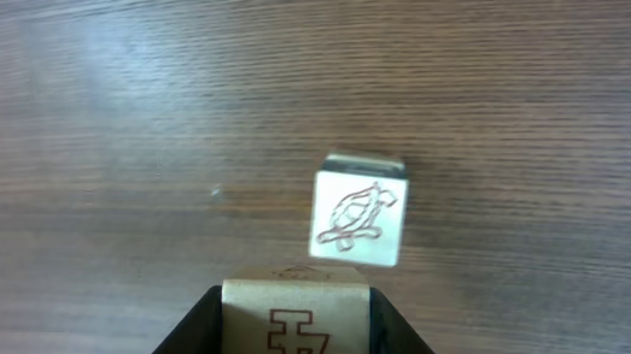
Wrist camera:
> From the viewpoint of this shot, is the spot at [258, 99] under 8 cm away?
No.
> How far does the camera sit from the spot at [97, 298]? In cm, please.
About 22.3 cm.
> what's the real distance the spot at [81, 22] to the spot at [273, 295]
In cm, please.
Best guess: 18.7 cm.
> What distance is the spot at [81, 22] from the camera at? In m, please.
It's 0.192 m away.
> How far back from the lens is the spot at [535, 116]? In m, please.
I'd say 0.174 m.
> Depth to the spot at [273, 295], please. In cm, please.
That's 8.6 cm.
